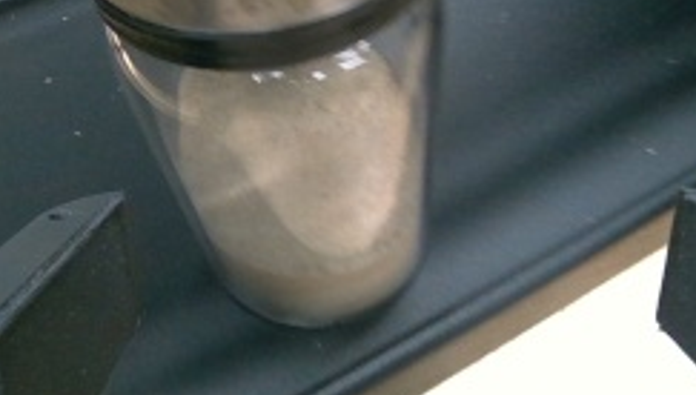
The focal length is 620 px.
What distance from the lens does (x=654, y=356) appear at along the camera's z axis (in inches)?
5.60

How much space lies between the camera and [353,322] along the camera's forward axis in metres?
0.146

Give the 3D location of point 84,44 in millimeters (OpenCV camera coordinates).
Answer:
(-91, -53, 210)

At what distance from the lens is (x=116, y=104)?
193 mm

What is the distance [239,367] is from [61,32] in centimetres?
14.3

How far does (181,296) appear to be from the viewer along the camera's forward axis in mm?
153

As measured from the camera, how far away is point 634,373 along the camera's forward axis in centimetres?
14.0

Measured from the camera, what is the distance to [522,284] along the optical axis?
0.497 ft

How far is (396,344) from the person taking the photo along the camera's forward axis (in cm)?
14.3

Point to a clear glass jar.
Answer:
(296,127)

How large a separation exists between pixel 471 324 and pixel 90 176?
0.113m

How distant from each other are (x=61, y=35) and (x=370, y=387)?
0.163m

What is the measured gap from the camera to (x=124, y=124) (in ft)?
0.615

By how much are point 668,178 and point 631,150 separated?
0.041 feet

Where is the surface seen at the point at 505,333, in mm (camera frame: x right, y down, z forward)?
(37, 32, 150)
